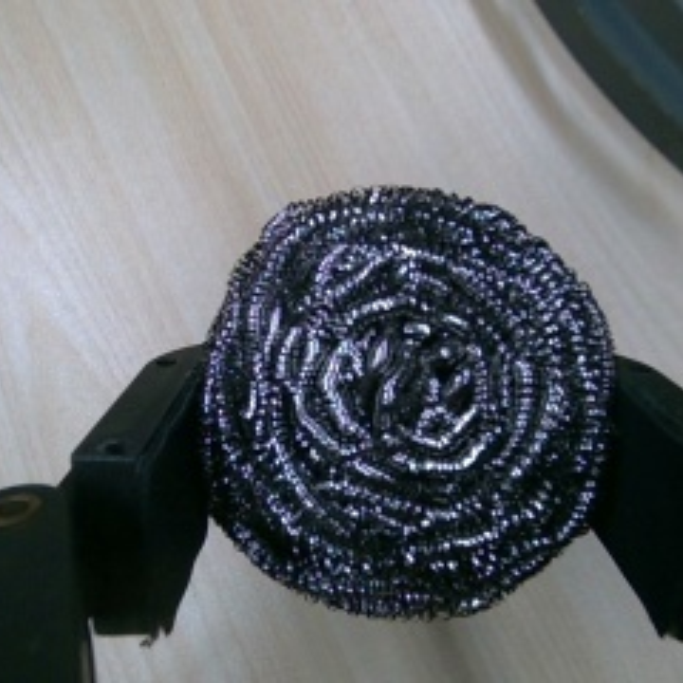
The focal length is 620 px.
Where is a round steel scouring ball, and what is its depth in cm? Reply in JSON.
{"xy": [411, 385], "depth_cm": 6.7}
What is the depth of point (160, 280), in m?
0.170
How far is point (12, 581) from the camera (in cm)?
5.2
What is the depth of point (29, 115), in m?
0.175
